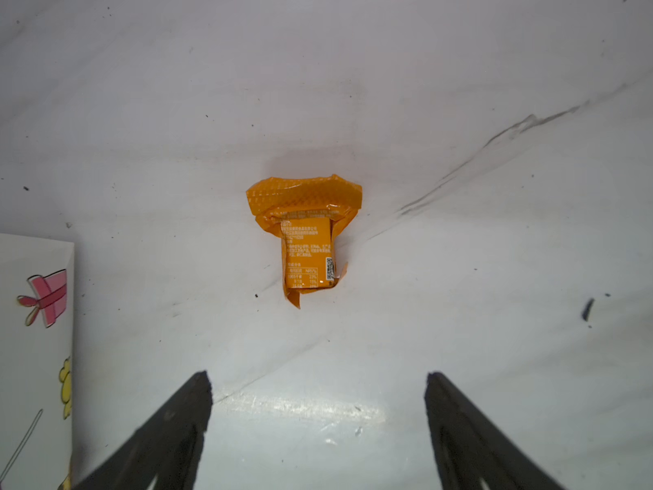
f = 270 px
Query: Say how far the paper bag at (1,339) is from the crinkled small orange pack at (306,237). (Unit: centimetres) No need to be exact.
Result: 18
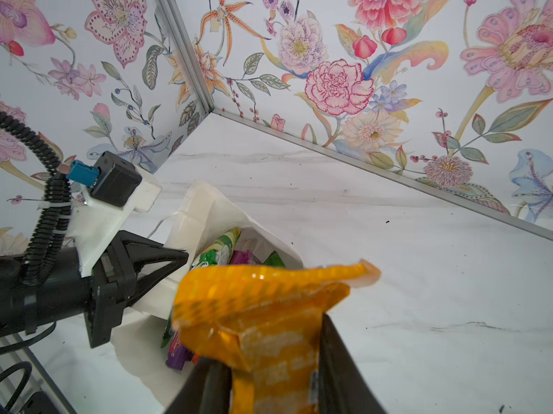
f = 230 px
Query: Say how far the spot at pixel (221,78) is from the spot at pixel (245,89). (Unit: centimetres) No need to be exact.
Result: 9
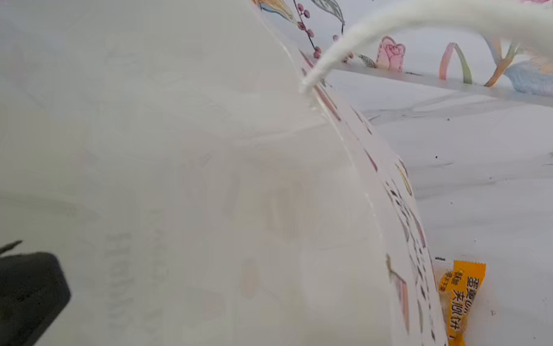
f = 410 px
Query: Say how far the spot at pixel (546,247) is from the spot at pixel (446,254). (Unit: centimetres) No need to be exact.
Result: 10
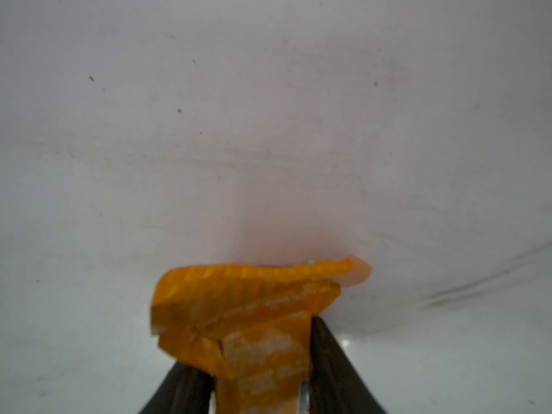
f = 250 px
Query: Say how far the spot at pixel (103,225) is from the spot at pixel (305,43). (Unit: centimetres) No need to be exact.
Result: 10
